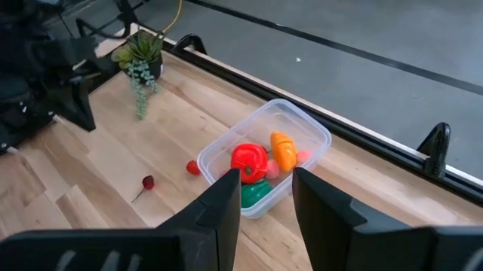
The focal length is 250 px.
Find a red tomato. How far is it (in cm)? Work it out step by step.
Pixel: (249, 154)
Endpoints: (246, 183), (251, 144)
Span in the image = sqrt((251 - 246)^2 + (183 - 144)^2) = 39 px
Physical span ≈ 5.8 cm
Distance from the camera = focal length * physical span / span in the image = 250 * 5.8 / 39 = 37.2 cm
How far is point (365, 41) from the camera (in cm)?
200.9
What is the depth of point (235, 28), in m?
2.404
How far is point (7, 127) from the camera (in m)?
0.544
